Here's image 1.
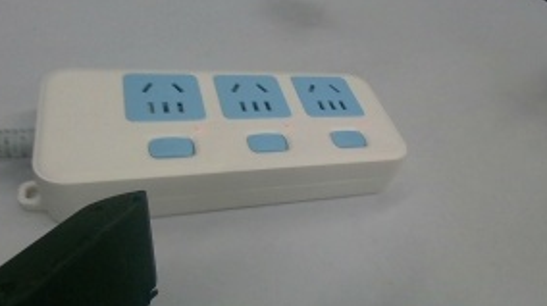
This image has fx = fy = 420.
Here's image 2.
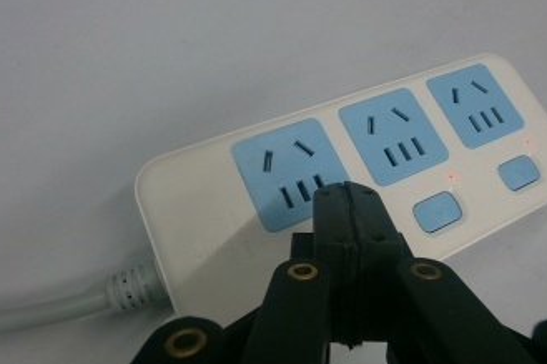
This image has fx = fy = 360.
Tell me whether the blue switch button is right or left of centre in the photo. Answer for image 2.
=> right
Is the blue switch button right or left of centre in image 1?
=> left
